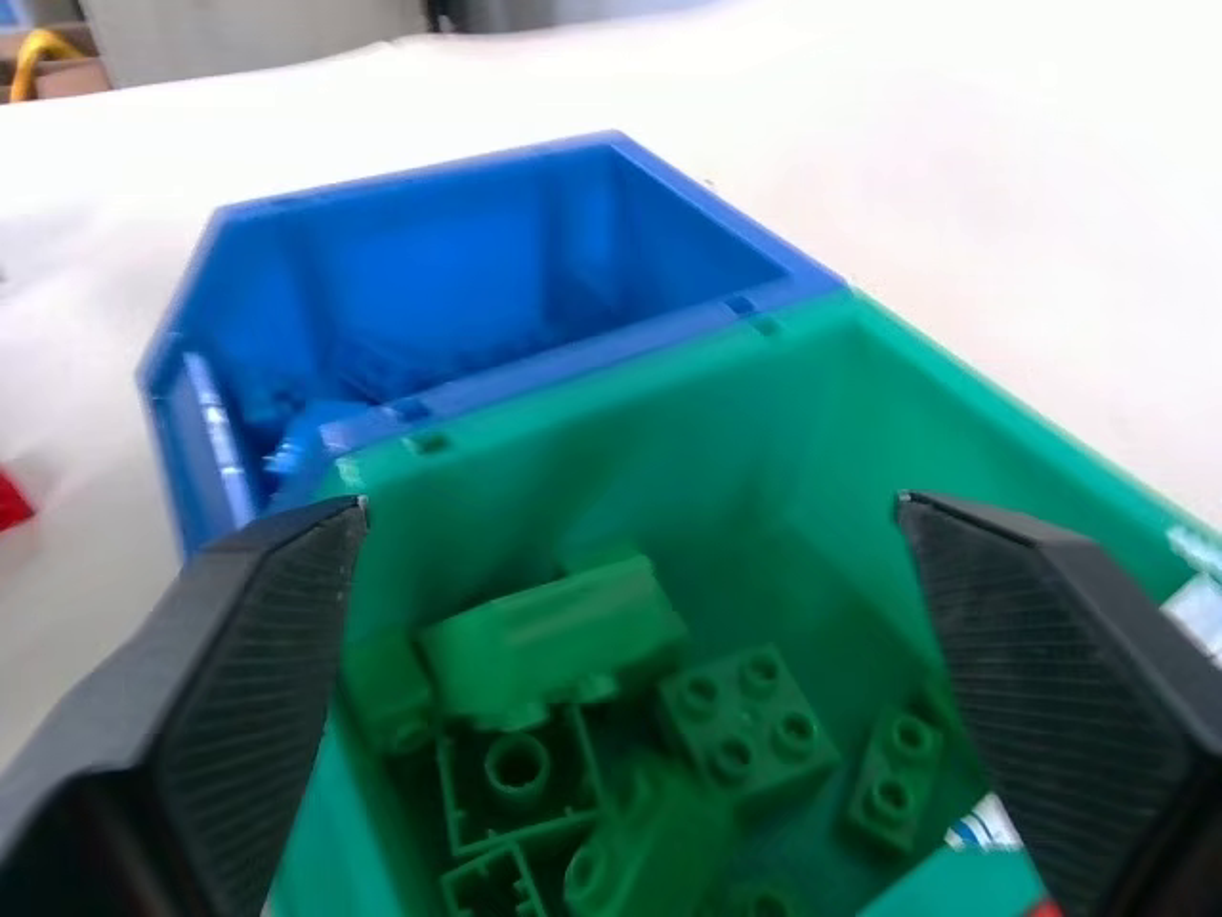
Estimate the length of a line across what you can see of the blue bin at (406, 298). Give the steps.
True size ≈ 18.6 cm
Opposite edges: (148, 404), (694, 181)
Size in pixels = √((694 − 148)² + (404 − 181)²) = 590 px
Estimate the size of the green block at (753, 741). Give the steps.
True size ≈ 3.4 cm
Opposite edges: (707, 665), (788, 799)
Size in pixels = √((788 − 707)² + (799 − 665)²) = 157 px
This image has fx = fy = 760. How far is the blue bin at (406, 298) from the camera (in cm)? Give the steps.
Depth = focal length × true size ÷ size in pixels = 760 × 18.6 ÷ 590 = 24.0 cm
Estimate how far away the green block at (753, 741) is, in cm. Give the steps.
Depth = focal length × true size ÷ size in pixels = 760 × 3.4 ÷ 157 = 16.5 cm
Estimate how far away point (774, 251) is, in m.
0.222
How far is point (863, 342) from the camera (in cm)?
20.4
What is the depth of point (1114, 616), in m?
0.065
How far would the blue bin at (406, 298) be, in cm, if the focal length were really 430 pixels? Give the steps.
Depth = focal length × true size ÷ size in pixels = 430 × 18.6 ÷ 590 = 13.6 cm
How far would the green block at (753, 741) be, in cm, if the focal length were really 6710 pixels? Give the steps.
Depth = focal length × true size ÷ size in pixels = 6710 × 3.4 ÷ 157 = 145.3 cm
